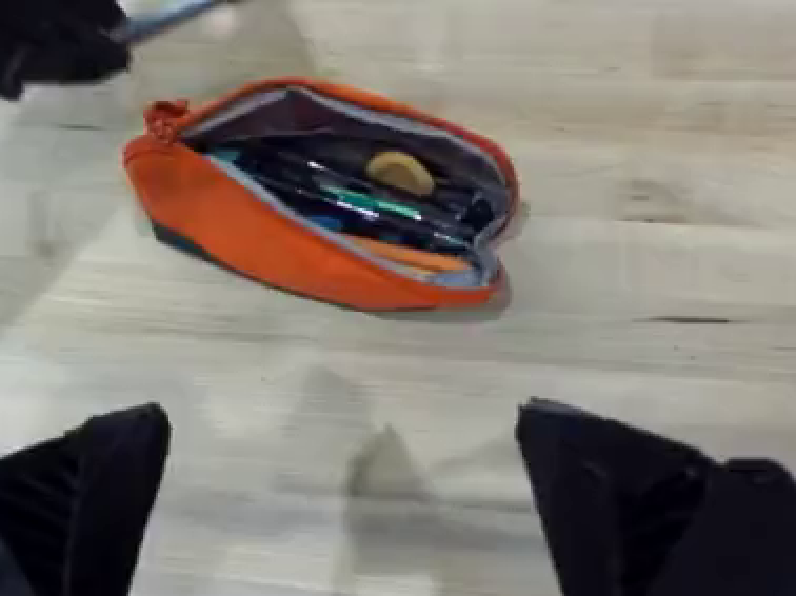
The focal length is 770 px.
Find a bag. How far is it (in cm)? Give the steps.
Location: (217, 213)
Endpoints: (134, 140), (496, 237)
Size in the image = sqrt((496 - 134)^2 + (237 - 140)^2) = 375 px
Real size: about 20.8 cm
Depth = focal length * real size / size in the image = 770 * 20.8 / 375 = 42.7 cm
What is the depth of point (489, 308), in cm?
46.7
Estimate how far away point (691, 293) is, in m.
0.453
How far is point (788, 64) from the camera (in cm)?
46.2
